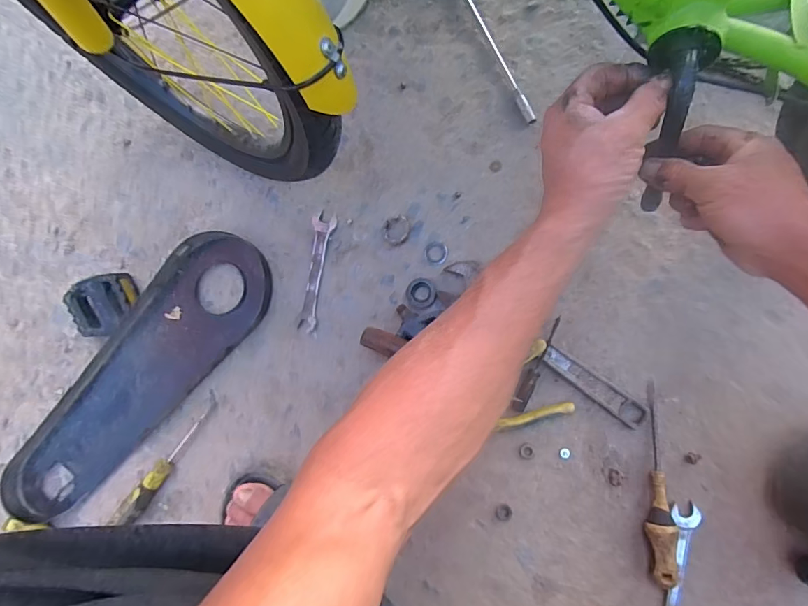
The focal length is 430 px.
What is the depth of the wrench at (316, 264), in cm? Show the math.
Edge pixels: (324, 211), (301, 331)
True span parallel to the image plane ≈ 16.0 cm
Span in the image = sqrt((324 - 301)^2 + (331 - 211)^2) = 122 px
Distance = focal length * true span / span in the image = 430 * 16.0 / 122 = 56.4 cm
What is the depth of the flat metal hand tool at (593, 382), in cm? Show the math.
Edge pixels: (544, 351), (642, 421)
True span parallel to the image plane ≈ 14.4 cm
Span in the image = sqrt((642 - 544)^2 + (421 - 351)^2) = 120 px
Distance = focal length * true span / span in the image = 430 * 14.4 / 120 = 51.6 cm
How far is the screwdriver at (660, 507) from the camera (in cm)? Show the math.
Edge pixels: (653, 383), (653, 580)
True span parallel to the image plane ≈ 22.1 cm
Span in the image = 580 - 383 = 197 px
Distance = focal length * true span / span in the image = 430 * 22.1 / 197 = 48.2 cm
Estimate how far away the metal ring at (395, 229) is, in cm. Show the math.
Edge pixels: (397, 215), (397, 246)
True span parallel to the image plane ≈ 4.0 cm
Span in the image = 246 - 215 = 31 px
Distance = focal length * true span / span in the image = 430 * 4.0 / 31 = 55.5 cm
